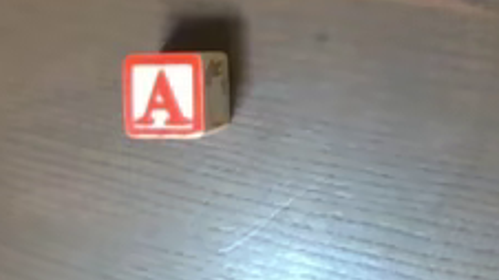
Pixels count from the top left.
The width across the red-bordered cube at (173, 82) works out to 3.7 centimeters.
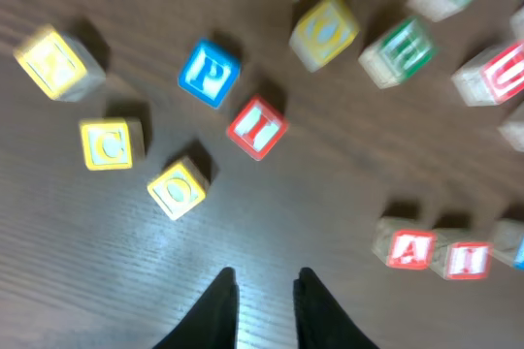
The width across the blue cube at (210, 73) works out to 3.1 centimeters.
